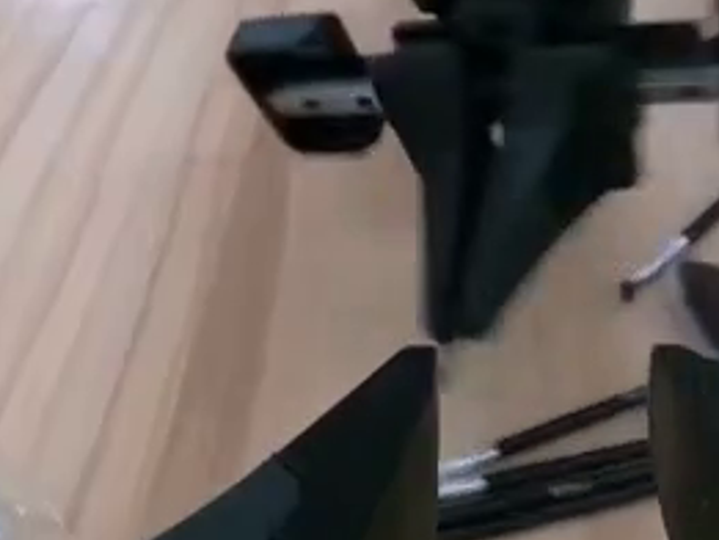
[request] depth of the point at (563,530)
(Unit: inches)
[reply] 10 in or so.
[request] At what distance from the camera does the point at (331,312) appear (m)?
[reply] About 0.33 m from the camera.
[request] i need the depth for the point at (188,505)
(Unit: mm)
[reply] Looks like 291 mm.
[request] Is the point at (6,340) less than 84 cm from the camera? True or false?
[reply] True
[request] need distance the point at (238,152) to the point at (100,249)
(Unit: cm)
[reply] That's roughly 7 cm.
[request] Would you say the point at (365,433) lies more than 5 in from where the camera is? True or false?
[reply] False
